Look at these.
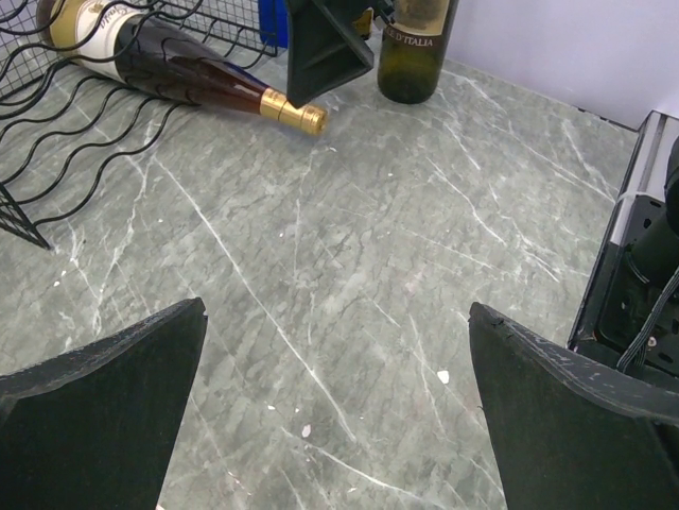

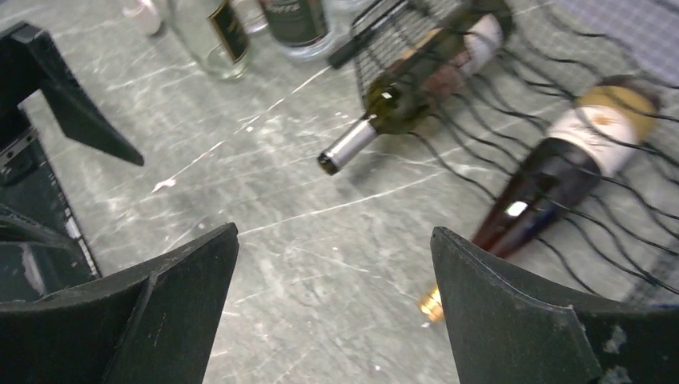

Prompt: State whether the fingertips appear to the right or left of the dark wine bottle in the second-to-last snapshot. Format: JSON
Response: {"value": "right"}

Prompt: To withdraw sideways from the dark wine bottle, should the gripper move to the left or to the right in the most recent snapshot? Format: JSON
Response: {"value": "left"}

